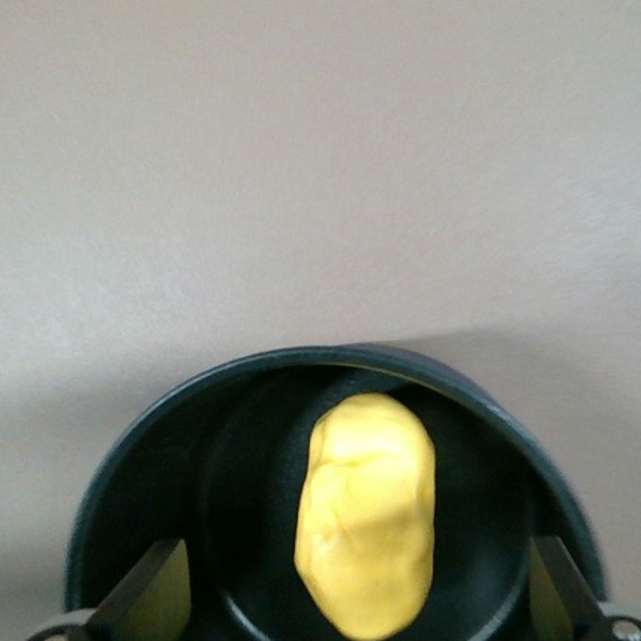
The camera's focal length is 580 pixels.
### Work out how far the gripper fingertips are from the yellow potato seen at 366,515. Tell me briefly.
Measured at the fingertips, my distance to the yellow potato seen at 366,515 is 4.2 centimeters.

